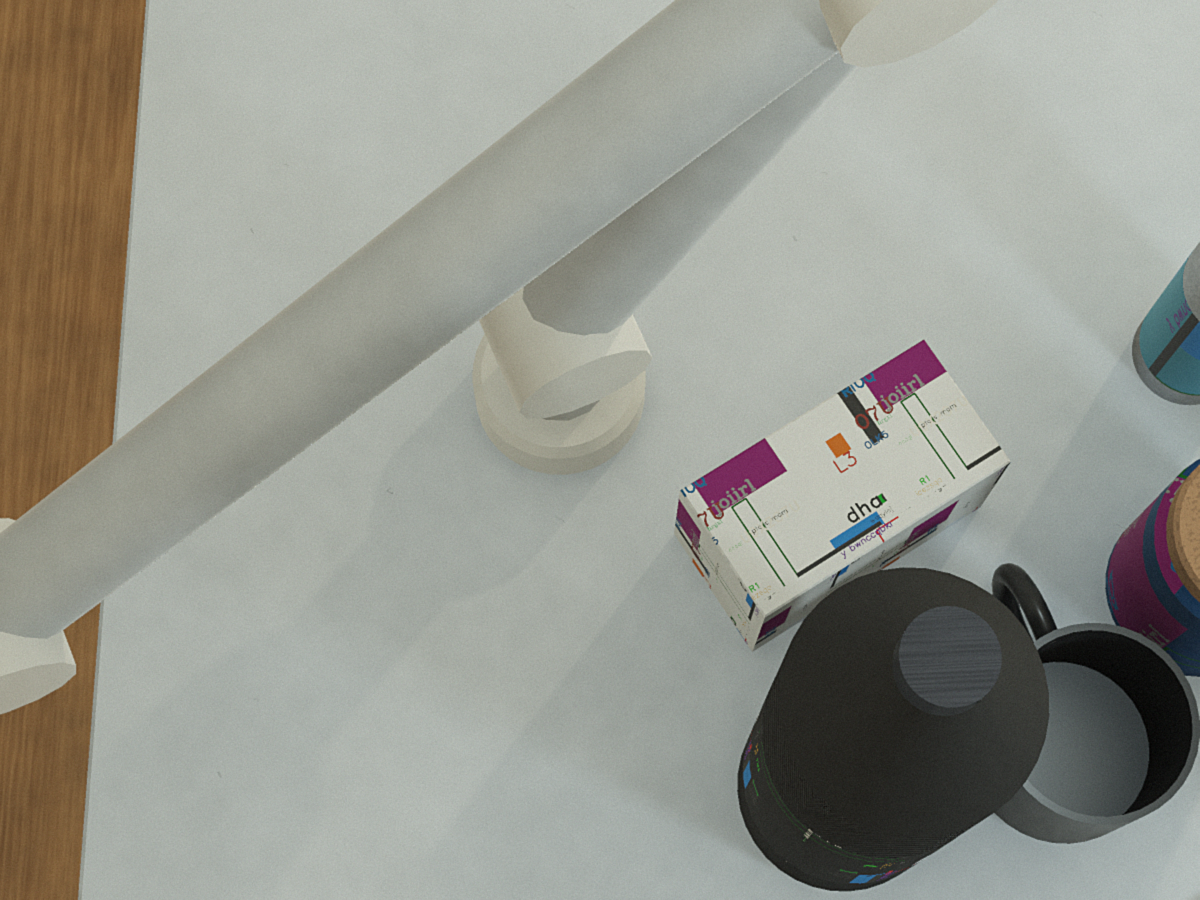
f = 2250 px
Estimate the depth separation of the mug @ (1099,724) relative to the surface at (655,61). Roughly is fine.
Something like 0.26 metres.
Estimate the depth separation of the surface at (680,254) relative to the surface at (986,727). Roughly is fine.
Something like 0.13 metres.
Estimate the depth separation of the box @ (838,493) relative to the bottle @ (891,728). Roughly is fine.
Something like 0.22 metres.
Say the depth of the surface at (794,547). Roughly is fine.
Somewhere near 0.90 metres.
Quick check: how far is the box @ (838,493) from the bottle @ (891,728)? Roughly is fine.
I'd say 0.23 metres.
What's the camera's distance to the surface at (513,337)? Roughly is fine.
That's 0.87 metres.
0.6 metres — is the surface at (792,629) closer than that to the camera? Write 1 for yes and 0 for no.
0
Please determine how far apart the surface at (513,337) and the surface at (680,254) are. Roughly is fine.
I'd say 0.09 metres.
